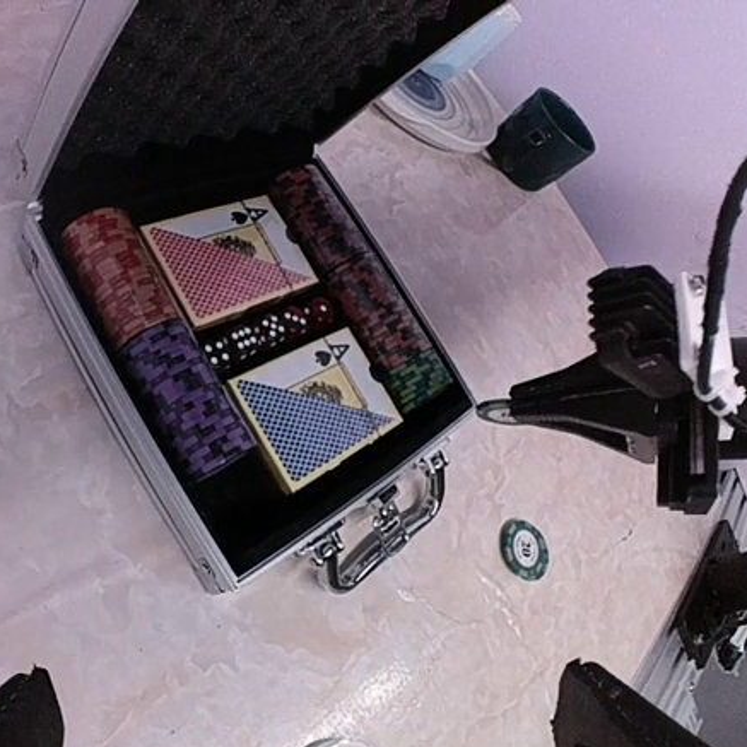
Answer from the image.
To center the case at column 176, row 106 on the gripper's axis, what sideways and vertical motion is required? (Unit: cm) It's 5.9 centimetres to the left and 10.4 centimetres up.
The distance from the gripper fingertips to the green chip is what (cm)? About 33.7 centimetres straight-line.
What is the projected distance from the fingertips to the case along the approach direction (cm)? Still 24.3 centimetres.
